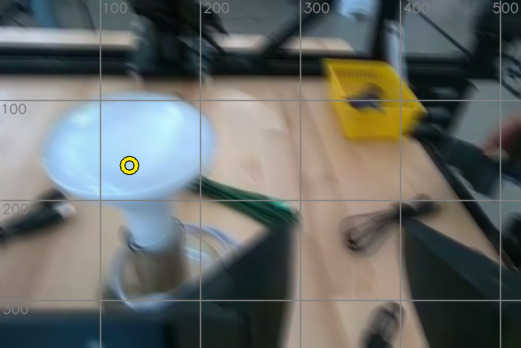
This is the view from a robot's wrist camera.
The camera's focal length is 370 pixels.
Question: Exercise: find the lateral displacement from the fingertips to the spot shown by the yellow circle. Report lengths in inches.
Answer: 4.4 inches left

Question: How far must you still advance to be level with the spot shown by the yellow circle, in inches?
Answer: ~3.7 inches

